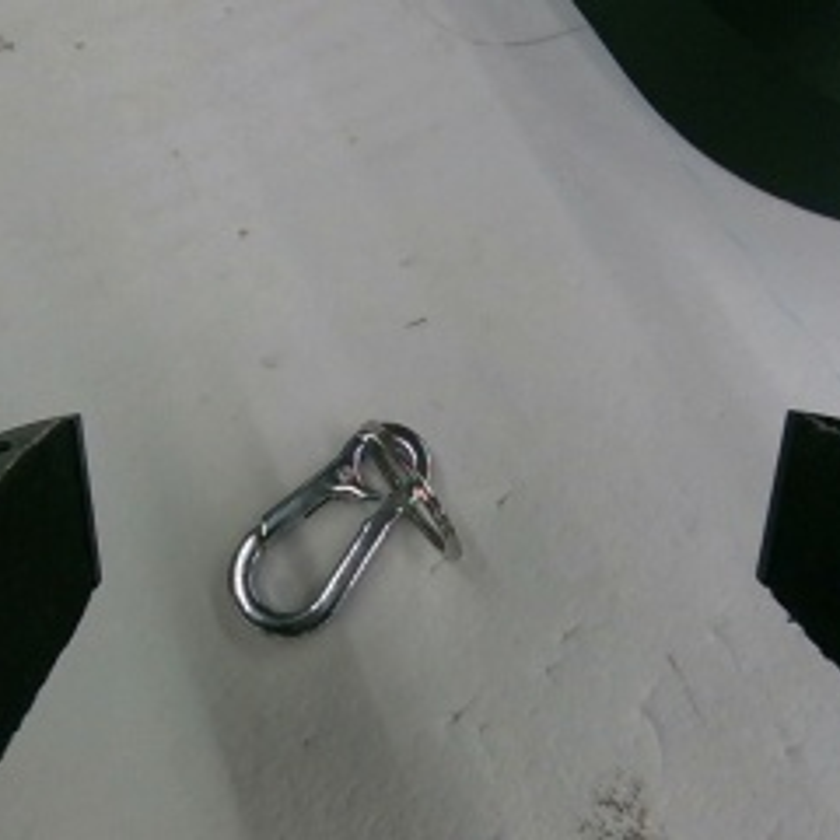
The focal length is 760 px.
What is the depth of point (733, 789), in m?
0.138
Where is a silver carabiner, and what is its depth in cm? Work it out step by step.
Pixel: (386, 442)
Edges: (231, 583), (427, 482)
Size in pixels = sqrt((427 - 231)**2 + (583 - 482)**2) = 220 px
Real size ~ 4.3 cm
Depth = focal length * real size / size in pixels = 760 * 4.3 / 220 = 14.9 cm
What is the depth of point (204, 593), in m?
0.148
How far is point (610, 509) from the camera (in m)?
0.154
